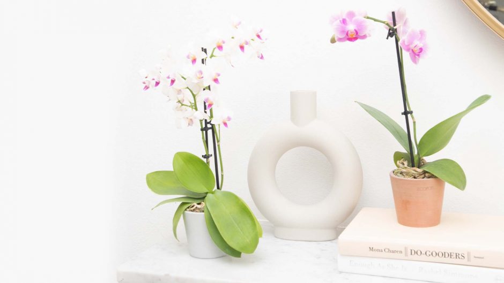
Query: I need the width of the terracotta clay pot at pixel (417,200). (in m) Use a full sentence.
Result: From the image, the width of the terracotta clay pot at pixel (417,200) is estimated at 0.072 meters.
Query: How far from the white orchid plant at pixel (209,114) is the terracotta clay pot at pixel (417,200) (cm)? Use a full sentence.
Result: The distance from the terracotta clay pot at pixel (417,200) to the white orchid plant at pixel (209,114) is 29.1 centimeters.
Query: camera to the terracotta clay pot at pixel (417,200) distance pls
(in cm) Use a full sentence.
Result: The terracotta clay pot at pixel (417,200) is at a depth of 98.5 centimeters.
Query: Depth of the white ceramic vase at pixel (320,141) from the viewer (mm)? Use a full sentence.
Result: The distance between the lens and the white ceramic vase at pixel (320,141) is 1079 millimeters.
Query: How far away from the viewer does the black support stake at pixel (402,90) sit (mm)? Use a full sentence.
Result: The black support stake at pixel (402,90) lies at roughly 1003 millimeters from the camera.
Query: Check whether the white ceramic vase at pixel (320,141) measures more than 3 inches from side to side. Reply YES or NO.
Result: YES
